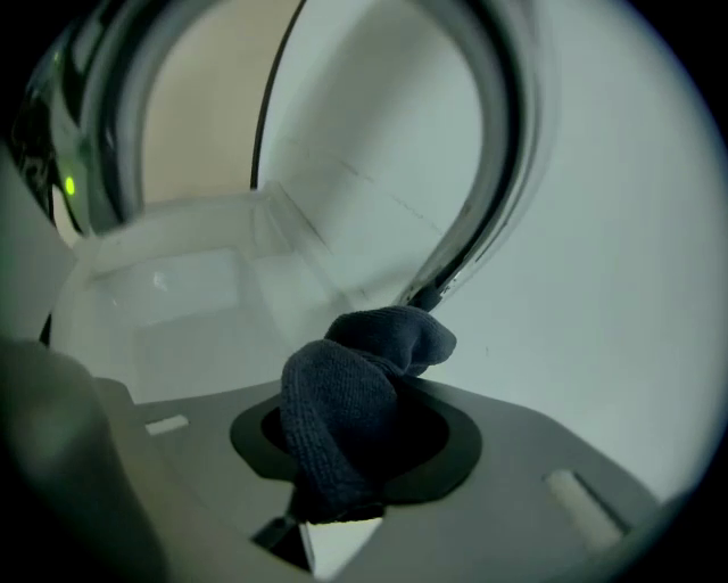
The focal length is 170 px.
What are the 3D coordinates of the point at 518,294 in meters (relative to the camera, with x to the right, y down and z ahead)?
(0.122, 0.006, 0.106)

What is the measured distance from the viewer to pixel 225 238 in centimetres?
30.8

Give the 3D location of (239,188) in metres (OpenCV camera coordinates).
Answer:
(-0.484, -0.392, 0.545)

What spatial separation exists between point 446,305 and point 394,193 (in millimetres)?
130

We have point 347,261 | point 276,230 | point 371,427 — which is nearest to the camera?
point 371,427

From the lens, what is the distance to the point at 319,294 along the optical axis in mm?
290

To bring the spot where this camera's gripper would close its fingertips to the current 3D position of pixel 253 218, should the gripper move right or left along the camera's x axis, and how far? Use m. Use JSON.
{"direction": "left", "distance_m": 0.264}

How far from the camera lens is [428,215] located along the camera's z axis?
150 mm

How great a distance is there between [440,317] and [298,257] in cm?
28.0

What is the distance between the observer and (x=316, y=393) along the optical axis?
2.47 inches

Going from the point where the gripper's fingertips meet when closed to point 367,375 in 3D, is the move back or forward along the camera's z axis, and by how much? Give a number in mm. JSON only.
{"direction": "back", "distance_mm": 34}

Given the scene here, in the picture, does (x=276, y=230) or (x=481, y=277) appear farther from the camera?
(x=276, y=230)

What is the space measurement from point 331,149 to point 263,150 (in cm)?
51.1

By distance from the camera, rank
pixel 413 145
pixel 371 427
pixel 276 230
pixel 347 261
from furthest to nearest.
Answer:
pixel 276 230 > pixel 347 261 > pixel 413 145 > pixel 371 427

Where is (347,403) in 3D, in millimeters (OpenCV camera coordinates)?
(-5, 48, 63)

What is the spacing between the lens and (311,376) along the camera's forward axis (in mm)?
66

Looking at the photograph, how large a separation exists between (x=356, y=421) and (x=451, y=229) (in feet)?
0.51

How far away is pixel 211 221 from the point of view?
0.31m

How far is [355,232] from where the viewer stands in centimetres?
23.5

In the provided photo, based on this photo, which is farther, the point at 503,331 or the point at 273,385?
the point at 503,331

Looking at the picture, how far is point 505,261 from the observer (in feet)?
0.36

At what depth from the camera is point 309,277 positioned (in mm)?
307

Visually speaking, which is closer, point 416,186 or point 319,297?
point 416,186

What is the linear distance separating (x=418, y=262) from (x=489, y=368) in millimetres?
127

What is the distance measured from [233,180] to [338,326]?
0.77 metres

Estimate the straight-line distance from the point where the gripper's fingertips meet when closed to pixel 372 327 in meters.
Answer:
0.03

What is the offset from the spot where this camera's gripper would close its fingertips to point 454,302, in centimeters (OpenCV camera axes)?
(9.5, -3.8, 4.2)
